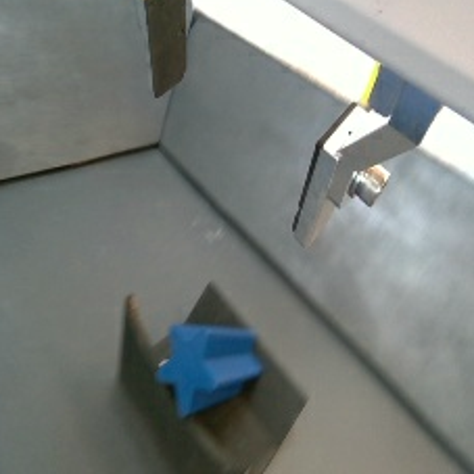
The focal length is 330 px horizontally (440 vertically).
Operator: Let's figure out how wide the peg is.
Robot: roughly 5.8 cm
Operator: Estimate the distance from the camera to the peg.
Robot: roughly 21.0 cm
Operator: Camera distance of the fixture?
Robot: roughly 26.9 cm
